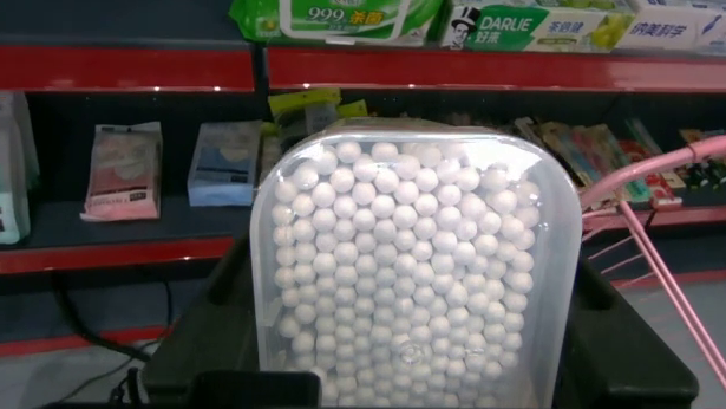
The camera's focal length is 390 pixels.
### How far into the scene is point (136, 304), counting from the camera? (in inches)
40.4in.

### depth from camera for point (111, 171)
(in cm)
72.9cm.

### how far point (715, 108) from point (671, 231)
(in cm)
47.0cm.

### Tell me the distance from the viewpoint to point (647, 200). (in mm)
898mm.

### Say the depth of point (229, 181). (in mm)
741mm.

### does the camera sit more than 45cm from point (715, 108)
Yes.

